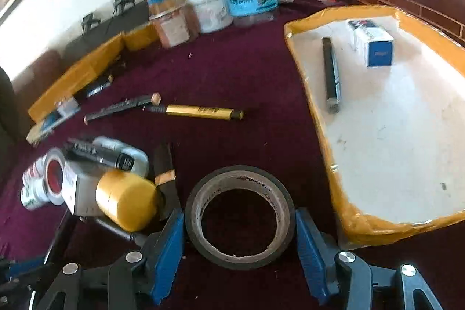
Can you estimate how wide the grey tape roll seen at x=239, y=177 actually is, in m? 0.056 m
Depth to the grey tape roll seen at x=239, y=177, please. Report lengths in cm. 12.5 cm
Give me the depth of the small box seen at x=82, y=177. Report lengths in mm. 145 mm
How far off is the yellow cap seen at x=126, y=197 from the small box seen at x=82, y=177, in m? 0.050 m
